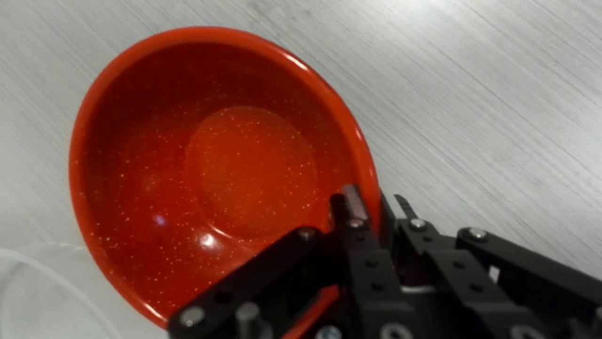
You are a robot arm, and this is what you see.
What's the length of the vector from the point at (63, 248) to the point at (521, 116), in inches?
That's roughly 13.7 inches.
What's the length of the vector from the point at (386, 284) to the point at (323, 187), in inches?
That's roughly 4.4 inches.
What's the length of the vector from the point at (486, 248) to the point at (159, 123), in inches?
That's roughly 7.1 inches.
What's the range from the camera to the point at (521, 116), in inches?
Depth: 7.1 inches.
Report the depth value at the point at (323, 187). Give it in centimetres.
The camera is 20.0 centimetres from the point at (323, 187).
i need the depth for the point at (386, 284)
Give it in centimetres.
Somewhere near 8.9 centimetres.
